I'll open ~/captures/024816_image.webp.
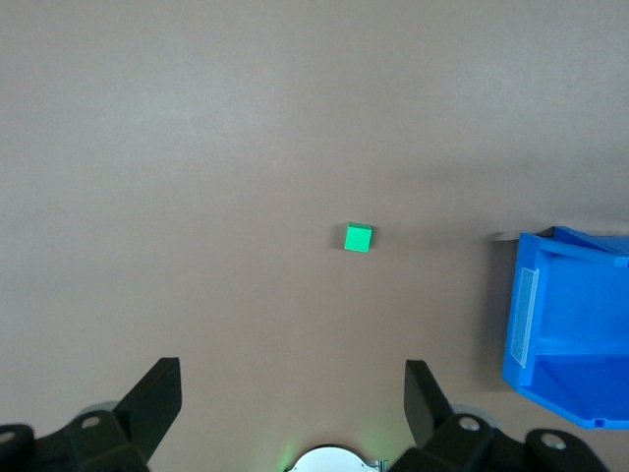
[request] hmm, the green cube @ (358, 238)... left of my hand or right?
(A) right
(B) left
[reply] (A)
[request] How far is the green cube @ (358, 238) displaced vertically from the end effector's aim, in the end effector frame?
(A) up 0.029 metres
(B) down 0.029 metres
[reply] (A)
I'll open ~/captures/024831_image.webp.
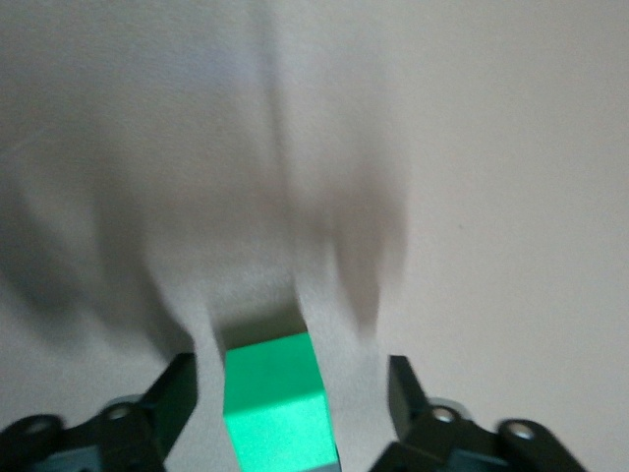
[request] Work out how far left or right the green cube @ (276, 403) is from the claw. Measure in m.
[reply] Left 0.003 metres.
